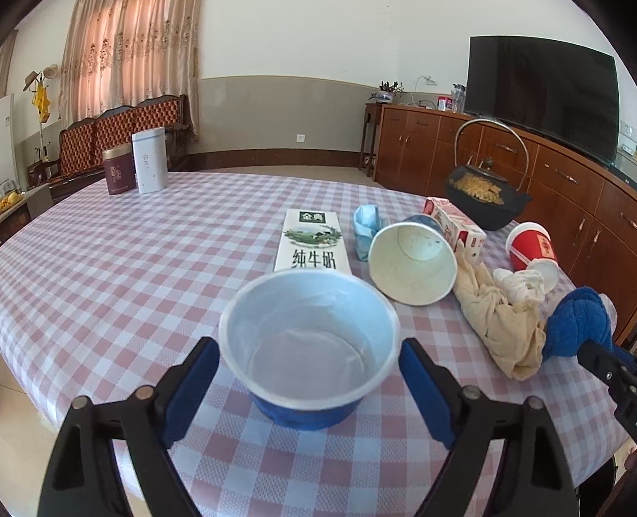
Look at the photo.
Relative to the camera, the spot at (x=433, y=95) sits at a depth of 1.71 m.
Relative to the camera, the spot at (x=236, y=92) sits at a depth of 2.00 m.
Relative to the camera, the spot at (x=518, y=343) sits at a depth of 0.12 m.
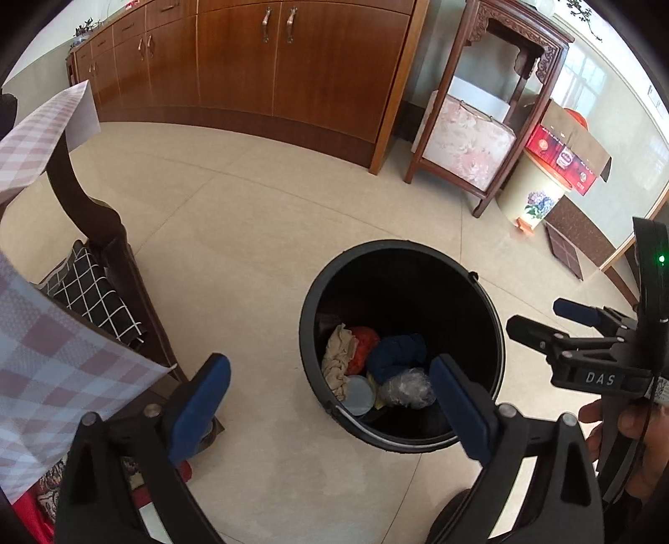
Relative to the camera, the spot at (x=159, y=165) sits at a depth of 0.72 m.
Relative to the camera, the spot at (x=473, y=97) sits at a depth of 0.59 m.
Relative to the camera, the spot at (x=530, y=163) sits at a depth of 0.64 m.
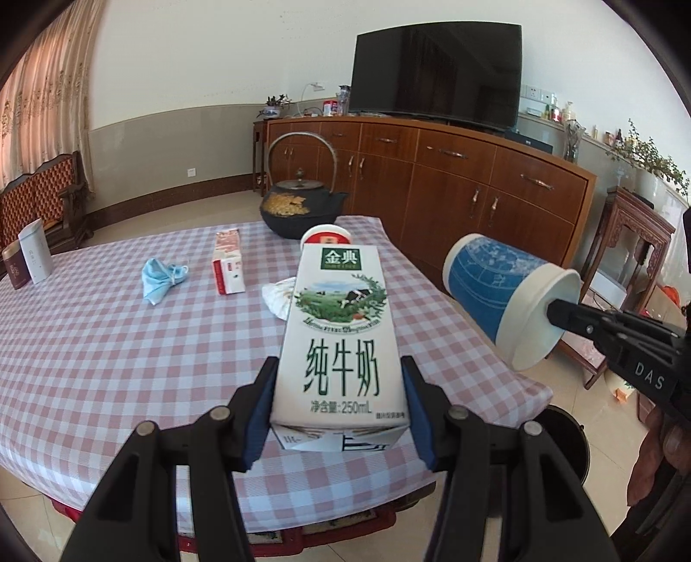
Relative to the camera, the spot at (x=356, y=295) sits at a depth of 0.14 m.
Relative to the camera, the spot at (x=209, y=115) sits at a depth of 1.90 m.
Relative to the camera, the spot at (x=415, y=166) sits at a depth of 1.08 m.
